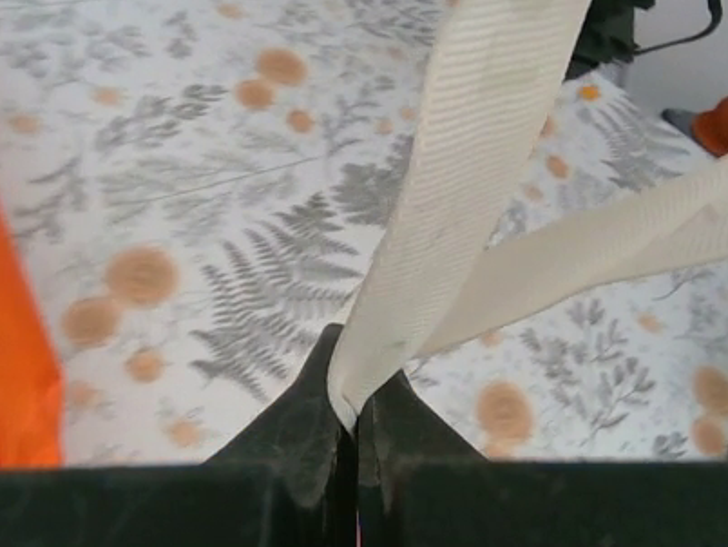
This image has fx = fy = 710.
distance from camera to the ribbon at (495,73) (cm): 7.5
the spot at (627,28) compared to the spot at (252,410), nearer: spot at (252,410)
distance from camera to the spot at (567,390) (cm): 47.6
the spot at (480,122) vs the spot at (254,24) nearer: spot at (480,122)
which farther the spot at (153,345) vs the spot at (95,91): spot at (95,91)
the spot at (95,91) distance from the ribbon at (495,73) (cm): 45.4
